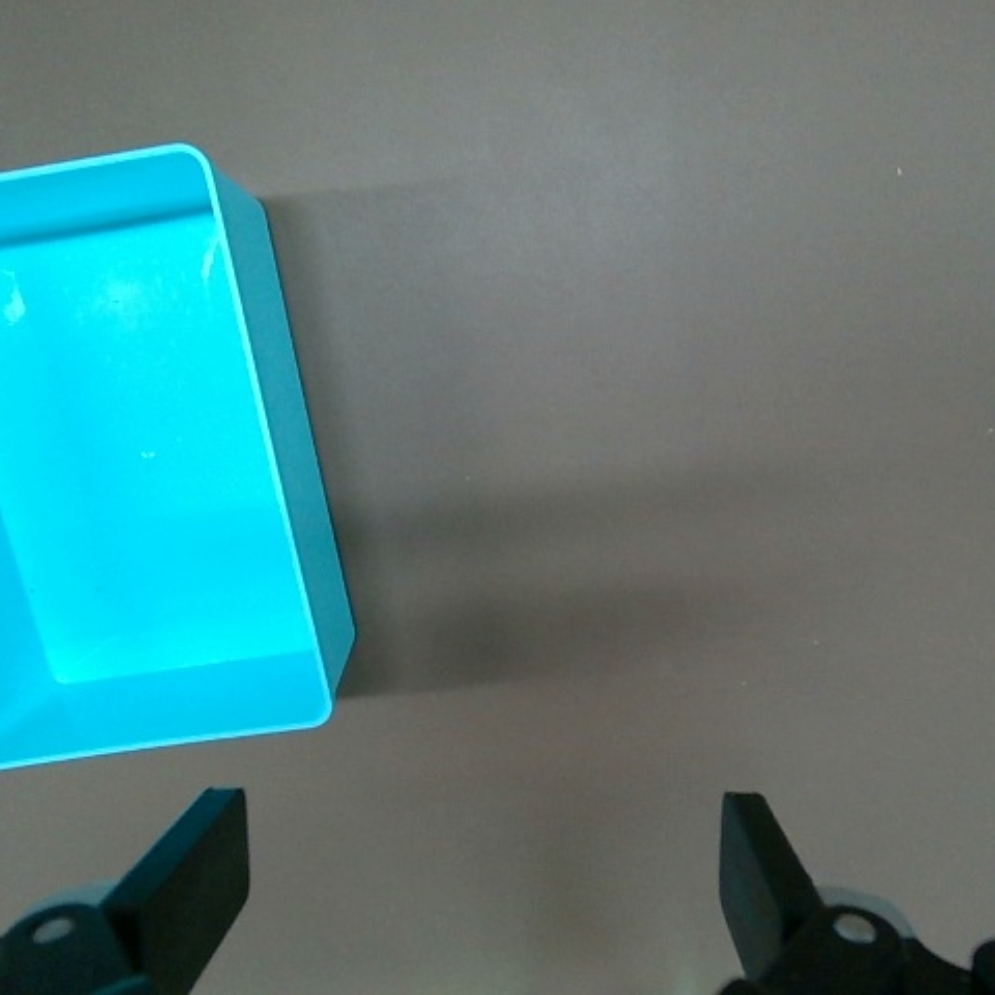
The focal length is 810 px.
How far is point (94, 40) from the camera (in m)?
0.473
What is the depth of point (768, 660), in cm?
56.2
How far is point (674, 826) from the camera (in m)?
0.593
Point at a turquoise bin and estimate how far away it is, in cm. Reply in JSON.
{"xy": [106, 575], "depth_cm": 54.8}
